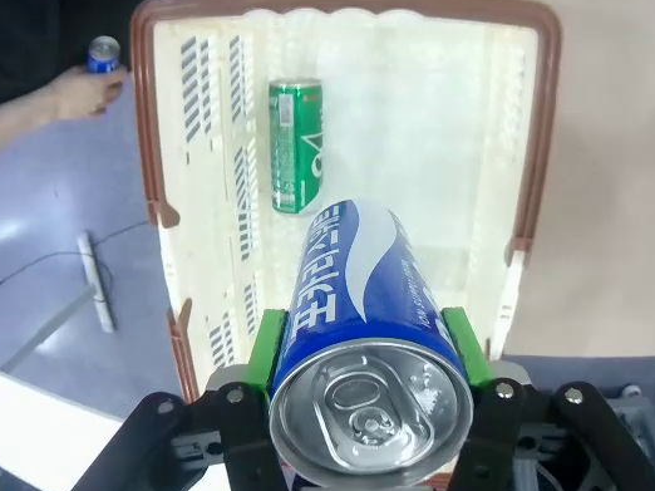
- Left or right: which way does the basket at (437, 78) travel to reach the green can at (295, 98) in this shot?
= left
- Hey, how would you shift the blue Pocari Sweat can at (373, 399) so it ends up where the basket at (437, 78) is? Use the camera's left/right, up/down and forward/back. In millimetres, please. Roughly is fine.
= 85 to the right, 173 up and 314 forward
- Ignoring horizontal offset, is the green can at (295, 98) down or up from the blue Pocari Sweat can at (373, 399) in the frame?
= up
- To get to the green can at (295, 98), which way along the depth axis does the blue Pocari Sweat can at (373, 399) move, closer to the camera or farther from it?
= farther
